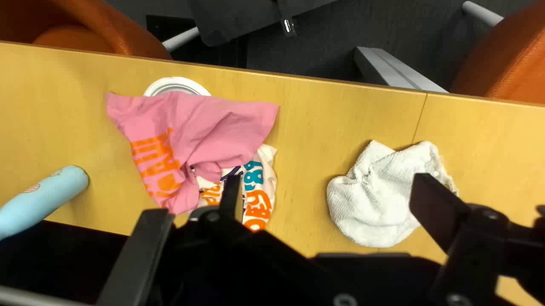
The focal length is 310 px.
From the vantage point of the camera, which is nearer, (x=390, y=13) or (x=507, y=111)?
(x=507, y=111)

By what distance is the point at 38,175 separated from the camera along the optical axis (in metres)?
0.784

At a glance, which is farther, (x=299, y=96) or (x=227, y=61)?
(x=227, y=61)

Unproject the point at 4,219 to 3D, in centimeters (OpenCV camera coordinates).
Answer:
(-49.5, 12.0, 57.4)

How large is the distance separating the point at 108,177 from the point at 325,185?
20.20 inches

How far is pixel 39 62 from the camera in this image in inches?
25.70

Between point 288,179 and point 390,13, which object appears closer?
point 288,179

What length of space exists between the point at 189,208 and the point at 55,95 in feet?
1.248

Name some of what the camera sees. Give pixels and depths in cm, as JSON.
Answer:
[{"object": "white textured cloth", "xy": [379, 204], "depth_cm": 59.9}, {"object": "pink cloth", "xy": [230, 123], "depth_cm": 60.6}]

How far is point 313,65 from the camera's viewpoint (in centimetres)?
150.0

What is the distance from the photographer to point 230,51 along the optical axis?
4.714ft

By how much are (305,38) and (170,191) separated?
1079 mm

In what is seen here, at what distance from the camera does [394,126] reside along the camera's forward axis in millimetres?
586

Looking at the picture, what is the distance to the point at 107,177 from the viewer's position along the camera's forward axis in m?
0.751

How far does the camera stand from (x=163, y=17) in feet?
4.416

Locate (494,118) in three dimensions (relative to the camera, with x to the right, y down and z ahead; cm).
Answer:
(38.9, -6.4, 55.2)

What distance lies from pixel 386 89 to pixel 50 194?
2.336ft

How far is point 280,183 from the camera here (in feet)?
2.223
